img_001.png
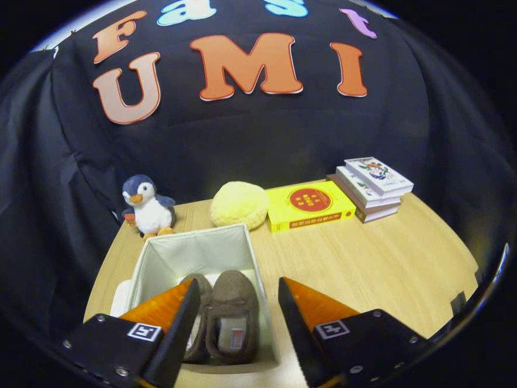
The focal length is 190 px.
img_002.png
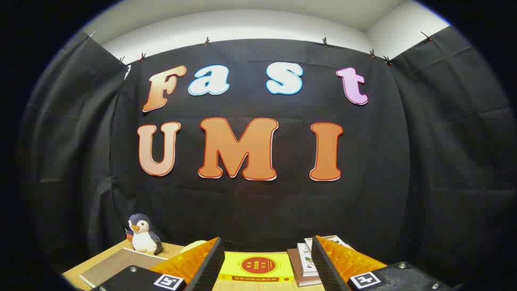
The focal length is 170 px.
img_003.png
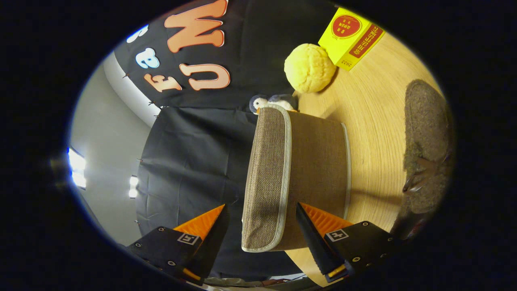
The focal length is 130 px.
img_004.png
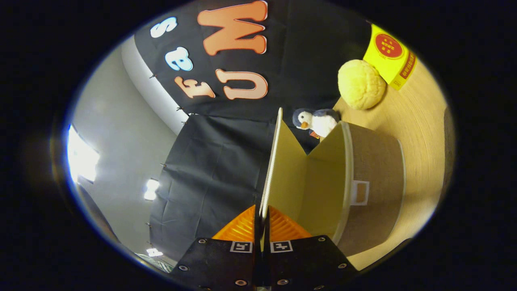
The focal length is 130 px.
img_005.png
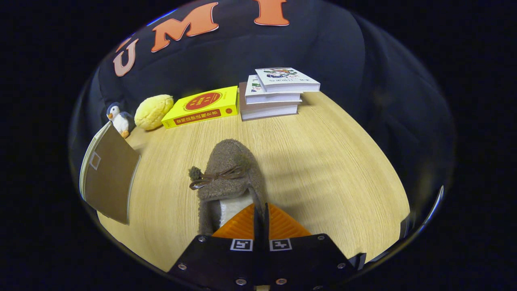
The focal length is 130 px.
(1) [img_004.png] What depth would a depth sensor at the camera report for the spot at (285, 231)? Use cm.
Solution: 8.4cm.
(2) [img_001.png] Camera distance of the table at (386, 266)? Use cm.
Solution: 35.0cm.
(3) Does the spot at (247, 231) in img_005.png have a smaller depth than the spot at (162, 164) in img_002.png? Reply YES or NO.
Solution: YES.
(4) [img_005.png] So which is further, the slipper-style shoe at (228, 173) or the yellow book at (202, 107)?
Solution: The yellow book.
